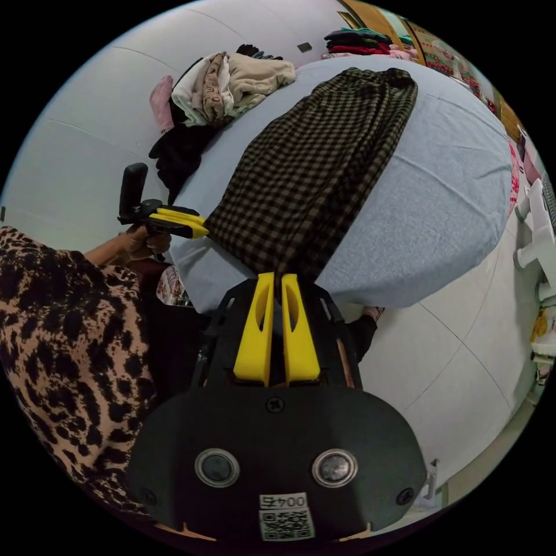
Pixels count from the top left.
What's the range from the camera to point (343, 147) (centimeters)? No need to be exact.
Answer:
Maybe 17 cm.
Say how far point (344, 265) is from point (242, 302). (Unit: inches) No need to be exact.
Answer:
Around 5 in, point to point.
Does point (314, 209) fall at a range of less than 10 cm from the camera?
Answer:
No.
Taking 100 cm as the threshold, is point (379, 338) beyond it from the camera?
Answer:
No.
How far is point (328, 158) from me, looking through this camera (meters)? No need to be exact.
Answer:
About 0.18 m from the camera.
